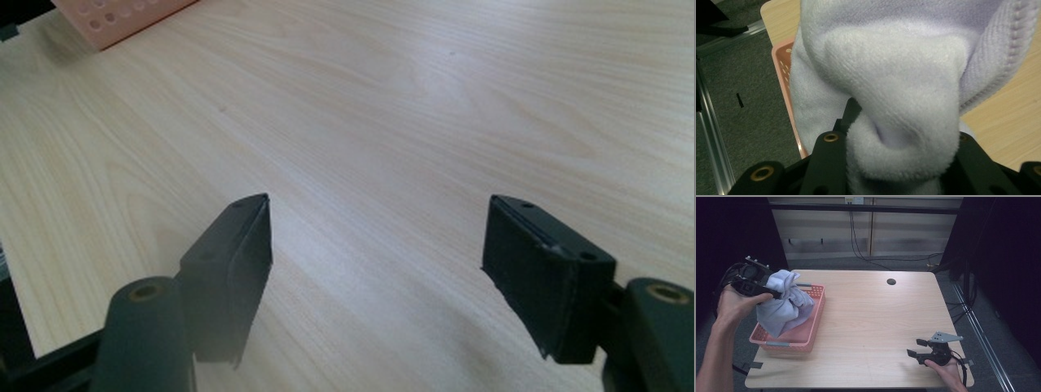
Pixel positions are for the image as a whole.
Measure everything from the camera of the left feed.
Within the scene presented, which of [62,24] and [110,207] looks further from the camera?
[62,24]

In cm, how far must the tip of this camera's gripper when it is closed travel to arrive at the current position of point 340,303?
5.3

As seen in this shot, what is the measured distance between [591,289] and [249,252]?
0.07m

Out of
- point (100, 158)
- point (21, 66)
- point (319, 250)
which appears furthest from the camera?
point (21, 66)

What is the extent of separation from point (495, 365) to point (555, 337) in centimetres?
6.0

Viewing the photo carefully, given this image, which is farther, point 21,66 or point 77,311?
point 21,66

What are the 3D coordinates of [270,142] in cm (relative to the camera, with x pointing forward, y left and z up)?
(21.8, 4.6, 3.2)

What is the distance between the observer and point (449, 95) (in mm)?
214

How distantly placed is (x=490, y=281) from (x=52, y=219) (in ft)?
0.81

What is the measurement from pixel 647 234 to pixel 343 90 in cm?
17.7

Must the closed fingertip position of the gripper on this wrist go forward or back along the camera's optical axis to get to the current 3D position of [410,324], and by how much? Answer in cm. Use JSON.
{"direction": "forward", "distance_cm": 2.5}

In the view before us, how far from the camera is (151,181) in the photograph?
8.57 inches

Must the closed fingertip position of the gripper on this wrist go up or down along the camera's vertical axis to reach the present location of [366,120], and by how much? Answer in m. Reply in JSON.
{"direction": "up", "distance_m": 0.052}

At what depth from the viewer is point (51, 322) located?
0.17 meters

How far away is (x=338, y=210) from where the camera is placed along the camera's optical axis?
0.580 ft

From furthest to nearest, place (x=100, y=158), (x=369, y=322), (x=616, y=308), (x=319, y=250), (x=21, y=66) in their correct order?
(x=21, y=66) → (x=100, y=158) → (x=319, y=250) → (x=369, y=322) → (x=616, y=308)

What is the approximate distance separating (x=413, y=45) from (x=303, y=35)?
0.312 feet

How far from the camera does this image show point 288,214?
181 millimetres

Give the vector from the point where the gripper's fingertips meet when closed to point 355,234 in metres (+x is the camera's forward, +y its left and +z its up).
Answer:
(0.054, 0.004, -0.012)

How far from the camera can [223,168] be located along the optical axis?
8.32 inches

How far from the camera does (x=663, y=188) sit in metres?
0.15

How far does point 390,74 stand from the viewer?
0.24 m

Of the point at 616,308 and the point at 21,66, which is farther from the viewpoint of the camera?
the point at 21,66

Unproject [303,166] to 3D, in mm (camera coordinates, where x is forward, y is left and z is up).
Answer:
(200, 24, 17)

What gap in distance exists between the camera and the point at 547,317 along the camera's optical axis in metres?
0.07

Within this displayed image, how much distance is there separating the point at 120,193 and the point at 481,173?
0.684ft

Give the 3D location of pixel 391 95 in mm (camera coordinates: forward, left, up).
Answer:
(224, -29, 63)
